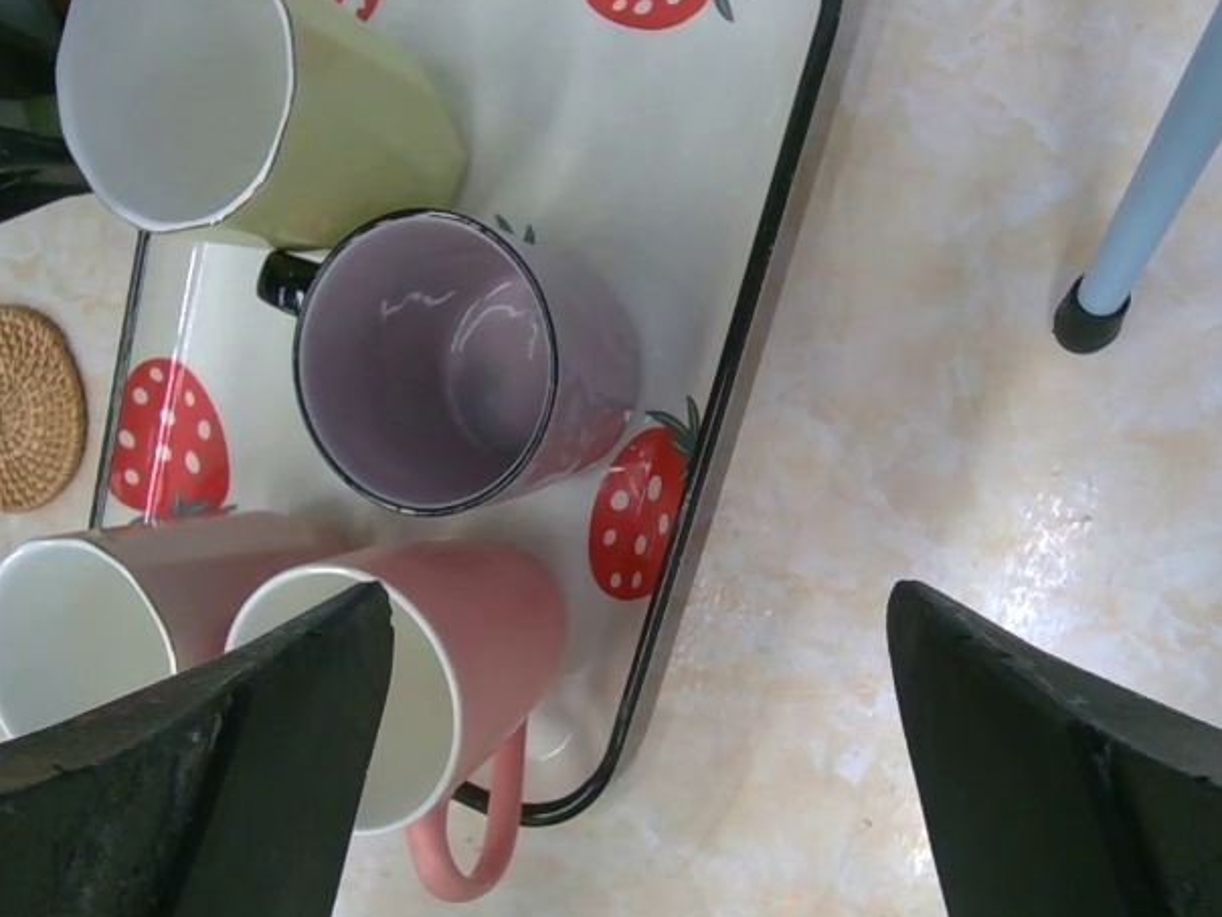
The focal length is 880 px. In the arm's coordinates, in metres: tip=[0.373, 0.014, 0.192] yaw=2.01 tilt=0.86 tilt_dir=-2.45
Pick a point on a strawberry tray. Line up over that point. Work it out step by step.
Strawberry tray: pixel (628, 94)
Going straight down, the gripper lands at: (784, 515)
Gap right in the image ≈ -0.057 m
Gap up in the image ≈ 0.153 m
Image right, in the arm's axes = (cos(yaw), sin(yaw)) = (cos(2.01), sin(2.01)) = (-0.425, 0.905)
Image up, in the arm's axes = (-sin(yaw), cos(yaw)) = (-0.905, -0.425)
Move = gap right · image right + gap up · image up = -0.057 · (-0.425, 0.905) + 0.153 · (-0.905, -0.425) = (-0.114, -0.117) m
Target = tip + move = (0.373, 0.014) + (-0.114, -0.117) = (0.259, -0.103) m
Distance to move = √((-0.114)² + (-0.117)²) = 0.163 m
Lined up to begin with (within 0.02 m)? 0.163 ≥ 0.02, so no
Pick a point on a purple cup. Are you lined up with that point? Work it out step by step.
Purple cup: pixel (468, 367)
Going straight down, the gripper lands at: (784, 515)
Gap right in the image ≈ -0.119 m
Gap up in the image ≈ 0.055 m
Image right, in the arm's axes = (cos(yaw), sin(yaw)) = (cos(2.01), sin(2.01)) = (-0.425, 0.905)
Image up, in the arm's axes = (-sin(yaw), cos(yaw)) = (-0.905, -0.425)
Move = gap right · image right + gap up · image up = -0.119 · (-0.425, 0.905) + 0.055 · (-0.905, -0.425) = (0.001, -0.131) m
Target = tip + move = (0.373, 0.014) + (0.001, -0.131) = (0.374, -0.117) m
Distance to move = √(0.001² + (-0.131)²) = 0.131 m
Lined up (within 0.02 m)? 0.131 ≥ 0.02, so no
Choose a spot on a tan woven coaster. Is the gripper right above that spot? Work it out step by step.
Tan woven coaster: pixel (9, 413)
Going straight down, the gripper lands at: (784, 515)
Gap right in the image ≈ -0.373 m
Gap up in the image ≈ 0.038 m
Image right, in the arm's axes = (cos(yaw), sin(yaw)) = (cos(2.01), sin(2.01)) = (-0.425, 0.905)
Image up, in the arm's axes = (-sin(yaw), cos(yaw)) = (-0.905, -0.425)
Move = gap right · image right + gap up · image up = -0.373 · (-0.425, 0.905) + 0.038 · (-0.905, -0.425) = (0.124, -0.354) m
Target = tip + move = (0.373, 0.014) + (0.124, -0.354) = (0.497, -0.340) m
Distance to move = √(0.124² + (-0.354)²) = 0.375 m
Lined up (within 0.02 m)? 0.375 ≥ 0.02, so no
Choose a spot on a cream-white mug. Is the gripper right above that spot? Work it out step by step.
Cream-white mug: pixel (253, 120)
Going straight down, the gripper lands at: (784, 515)
Gap right in the image ≈ -0.148 m
Gap up in the image ≈ 0.124 m
Image right, in the arm's axes = (cos(yaw), sin(yaw)) = (cos(2.01), sin(2.01)) = (-0.425, 0.905)
Image up, in the arm's axes = (-sin(yaw), cos(yaw)) = (-0.905, -0.425)
Move = gap right · image right + gap up · image up = -0.148 · (-0.425, 0.905) + 0.124 · (-0.905, -0.425) = (-0.049, -0.187) m
Target = tip + move = (0.373, 0.014) + (-0.049, -0.187) = (0.324, -0.173) m
Distance to move = √((-0.049)² + (-0.187)²) = 0.193 m
Lined up (within 0.02 m)? 0.193 ≥ 0.02, so no
